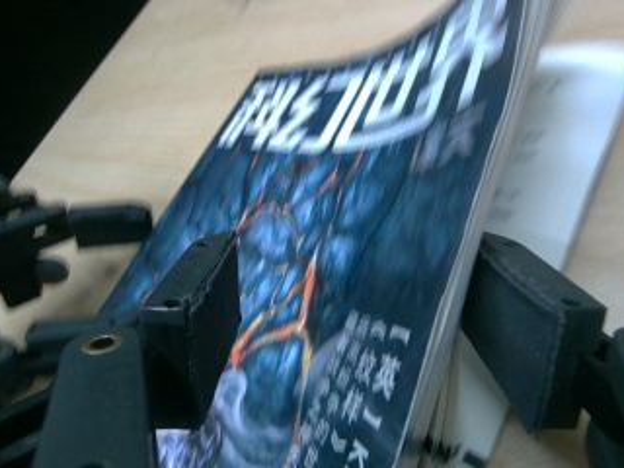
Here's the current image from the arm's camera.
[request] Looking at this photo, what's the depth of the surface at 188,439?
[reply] About 13.6 cm.
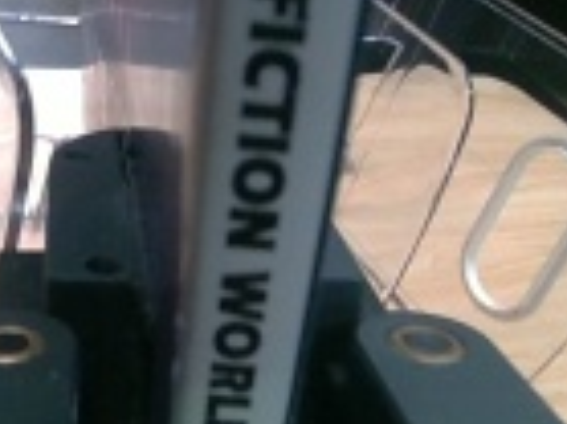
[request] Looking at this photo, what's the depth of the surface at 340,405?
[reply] About 7.9 cm.
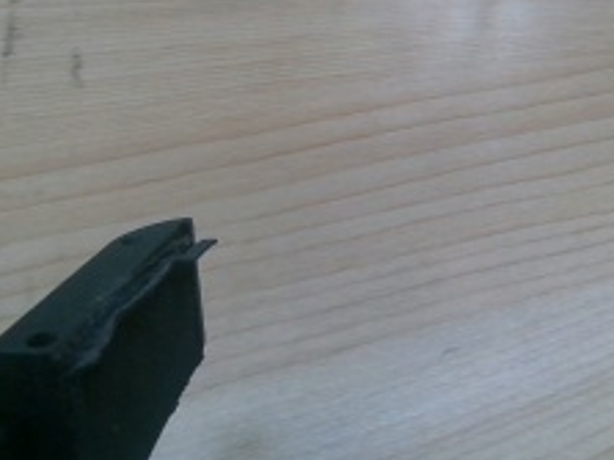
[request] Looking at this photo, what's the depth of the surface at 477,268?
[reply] About 16.1 cm.
